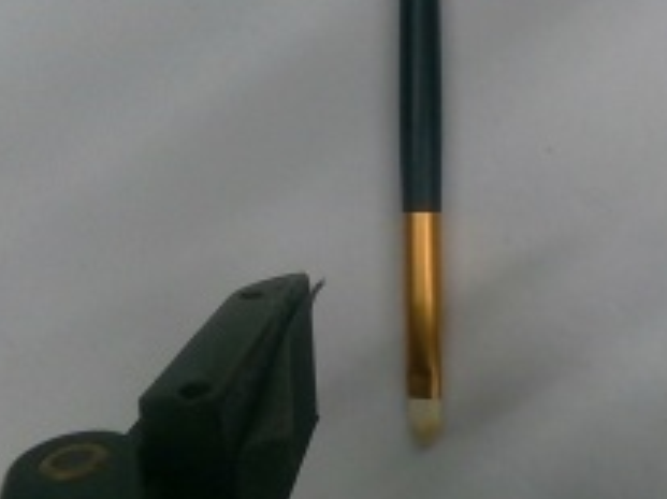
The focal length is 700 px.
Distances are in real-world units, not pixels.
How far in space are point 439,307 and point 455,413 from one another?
0.072 feet

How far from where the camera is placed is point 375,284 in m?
0.137

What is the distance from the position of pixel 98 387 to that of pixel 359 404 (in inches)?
2.06

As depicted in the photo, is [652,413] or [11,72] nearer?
[652,413]

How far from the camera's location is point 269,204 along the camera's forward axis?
0.140m

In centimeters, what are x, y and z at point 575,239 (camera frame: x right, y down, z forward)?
(4.7, -0.2, 13.0)

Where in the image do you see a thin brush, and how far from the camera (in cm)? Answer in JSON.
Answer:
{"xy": [420, 146], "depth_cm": 13.0}

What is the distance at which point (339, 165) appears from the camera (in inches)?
5.42

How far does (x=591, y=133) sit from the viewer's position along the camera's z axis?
0.423 ft

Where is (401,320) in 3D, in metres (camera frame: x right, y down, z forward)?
(0.014, 0.014, 0.136)

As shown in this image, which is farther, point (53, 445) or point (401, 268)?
point (401, 268)

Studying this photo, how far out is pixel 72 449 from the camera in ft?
0.234

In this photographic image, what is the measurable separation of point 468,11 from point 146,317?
0.086 m

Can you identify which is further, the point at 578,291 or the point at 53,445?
the point at 578,291

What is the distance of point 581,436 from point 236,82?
96 mm

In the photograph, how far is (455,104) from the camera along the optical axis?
0.438 feet

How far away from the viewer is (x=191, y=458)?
0.069 m

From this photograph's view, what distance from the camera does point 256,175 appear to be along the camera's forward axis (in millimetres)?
141
